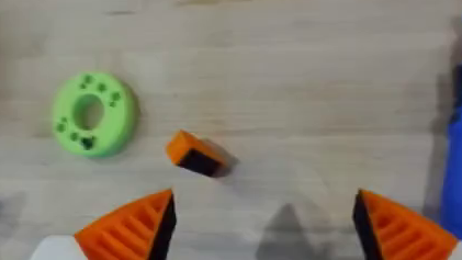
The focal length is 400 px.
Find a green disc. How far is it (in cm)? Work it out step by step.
Location: (92, 87)
Opposite edges: (94, 72), (94, 156)
Size in the image = 156 - 72 = 84 px
Physical size ≈ 8.6 cm
Distance = focal length · physical size / size in the image = 400 · 8.6 / 84 = 41.0 cm
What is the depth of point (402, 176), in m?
0.353
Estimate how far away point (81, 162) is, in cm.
42.6
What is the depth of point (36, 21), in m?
0.457
